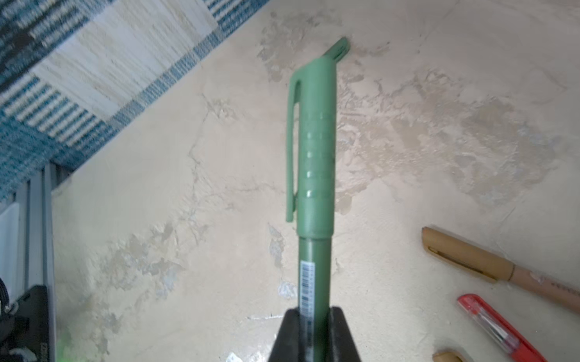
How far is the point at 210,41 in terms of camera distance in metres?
0.487

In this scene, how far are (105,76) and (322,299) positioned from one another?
1.682 ft

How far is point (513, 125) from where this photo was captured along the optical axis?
20.1cm

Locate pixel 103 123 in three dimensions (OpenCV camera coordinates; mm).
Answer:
(-323, -94, 492)

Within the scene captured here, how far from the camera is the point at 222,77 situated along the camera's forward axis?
0.391 metres

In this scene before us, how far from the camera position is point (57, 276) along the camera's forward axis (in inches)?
14.18

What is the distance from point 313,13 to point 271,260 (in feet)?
1.048

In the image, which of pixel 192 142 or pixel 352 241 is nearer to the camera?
pixel 352 241

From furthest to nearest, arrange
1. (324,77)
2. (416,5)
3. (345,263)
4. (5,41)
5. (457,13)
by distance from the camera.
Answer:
(5,41) → (416,5) → (457,13) → (345,263) → (324,77)

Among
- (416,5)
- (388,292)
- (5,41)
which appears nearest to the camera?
(388,292)

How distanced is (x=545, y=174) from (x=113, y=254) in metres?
0.435

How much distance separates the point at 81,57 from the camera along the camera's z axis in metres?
0.420

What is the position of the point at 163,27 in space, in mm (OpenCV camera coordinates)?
(-201, -233, 443)

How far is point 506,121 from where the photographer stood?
20.5 centimetres

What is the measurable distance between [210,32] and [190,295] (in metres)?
0.411

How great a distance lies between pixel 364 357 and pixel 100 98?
0.521 meters

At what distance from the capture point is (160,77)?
1.599 ft

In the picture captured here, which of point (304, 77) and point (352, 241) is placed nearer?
point (304, 77)

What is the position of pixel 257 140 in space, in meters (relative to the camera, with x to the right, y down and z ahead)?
(-0.037, -0.044, 0.313)

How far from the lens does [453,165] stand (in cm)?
20.9

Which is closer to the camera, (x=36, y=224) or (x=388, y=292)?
(x=388, y=292)

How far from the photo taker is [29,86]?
1.359 feet

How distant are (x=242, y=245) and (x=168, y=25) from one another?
0.377 metres
